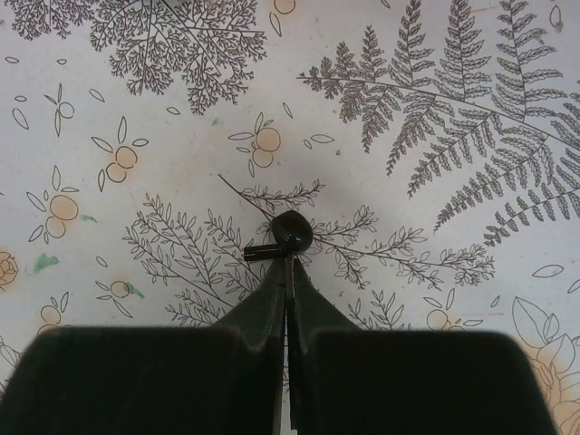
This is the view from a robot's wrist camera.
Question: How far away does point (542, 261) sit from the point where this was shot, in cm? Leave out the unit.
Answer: 14.7

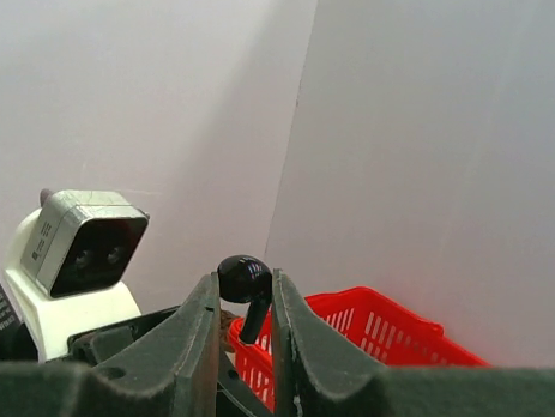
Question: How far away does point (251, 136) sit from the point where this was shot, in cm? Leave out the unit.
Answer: 93.4

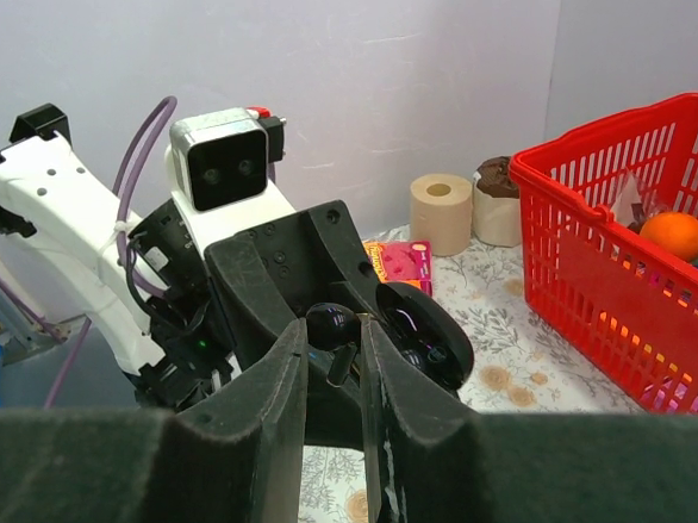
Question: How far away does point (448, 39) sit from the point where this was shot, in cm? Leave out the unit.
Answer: 79.0

